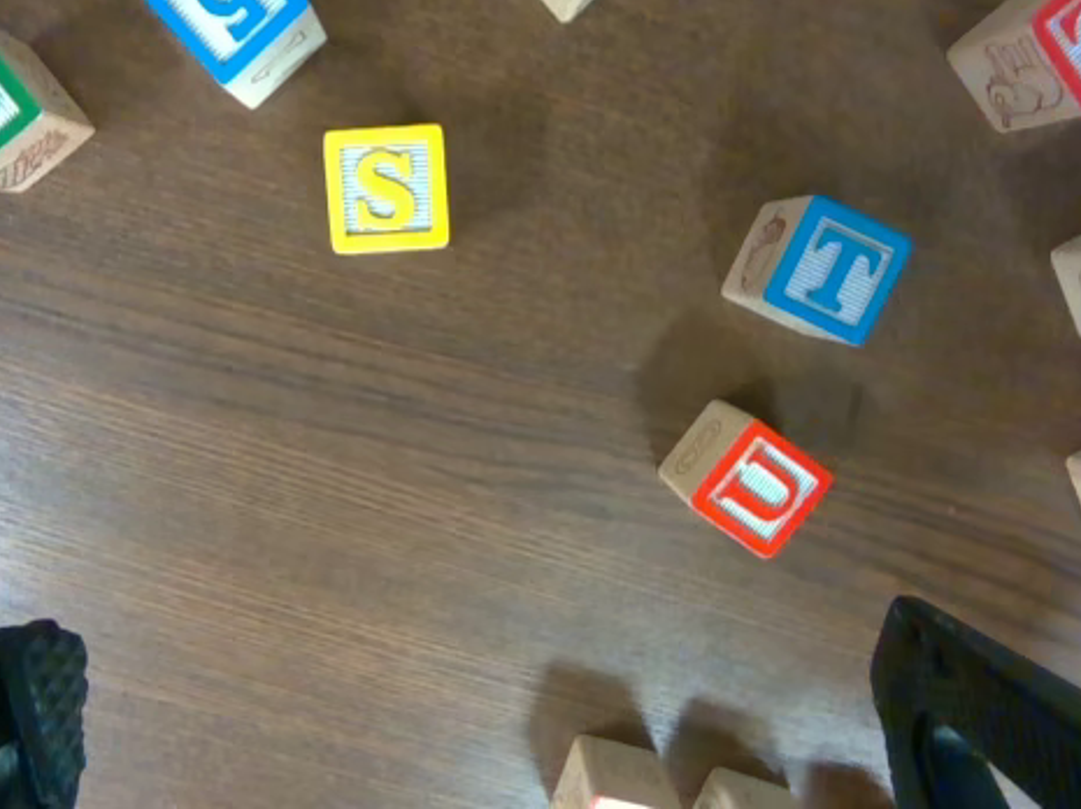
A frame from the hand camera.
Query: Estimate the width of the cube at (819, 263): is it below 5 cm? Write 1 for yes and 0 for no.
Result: 1
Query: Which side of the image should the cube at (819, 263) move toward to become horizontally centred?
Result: left
